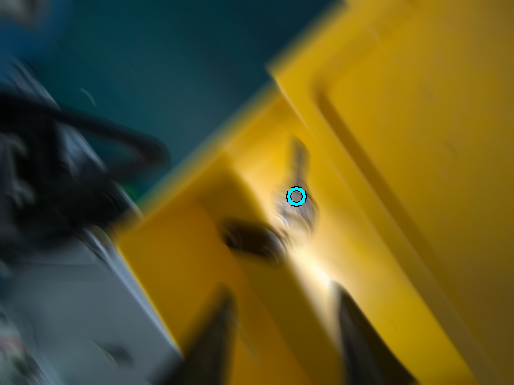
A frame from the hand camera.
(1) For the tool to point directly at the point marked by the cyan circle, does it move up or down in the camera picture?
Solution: up
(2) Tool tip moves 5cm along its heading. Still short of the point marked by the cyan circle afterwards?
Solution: yes
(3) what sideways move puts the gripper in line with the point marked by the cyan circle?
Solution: 1.1cm to the right
